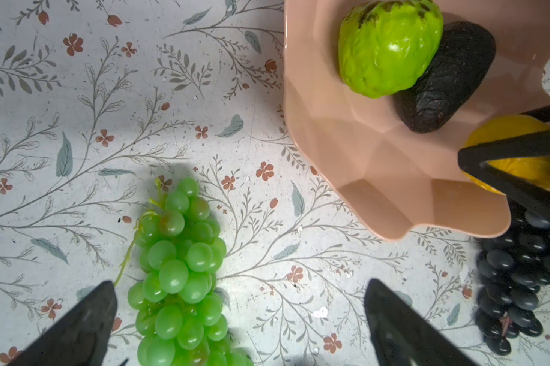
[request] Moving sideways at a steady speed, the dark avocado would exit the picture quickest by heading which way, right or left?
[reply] Right
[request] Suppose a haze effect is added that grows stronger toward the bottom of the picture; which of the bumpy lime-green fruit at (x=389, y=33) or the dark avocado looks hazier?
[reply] The dark avocado
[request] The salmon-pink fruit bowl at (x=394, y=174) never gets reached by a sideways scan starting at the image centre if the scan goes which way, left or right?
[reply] Left
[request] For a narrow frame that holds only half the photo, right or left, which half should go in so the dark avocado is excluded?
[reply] Left
